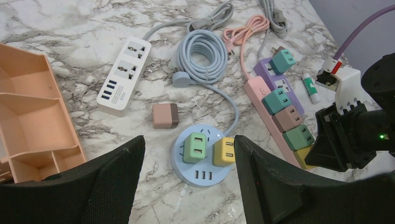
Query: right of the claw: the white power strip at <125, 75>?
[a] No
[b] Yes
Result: a
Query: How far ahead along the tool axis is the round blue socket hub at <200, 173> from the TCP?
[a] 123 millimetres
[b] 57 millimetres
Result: b
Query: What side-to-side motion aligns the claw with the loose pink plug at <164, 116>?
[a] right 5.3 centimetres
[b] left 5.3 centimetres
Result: b
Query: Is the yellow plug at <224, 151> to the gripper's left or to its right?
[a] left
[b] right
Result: b
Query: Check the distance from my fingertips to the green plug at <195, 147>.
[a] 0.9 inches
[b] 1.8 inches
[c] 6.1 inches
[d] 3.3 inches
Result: c
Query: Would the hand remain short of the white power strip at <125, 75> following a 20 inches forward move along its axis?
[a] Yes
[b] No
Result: b
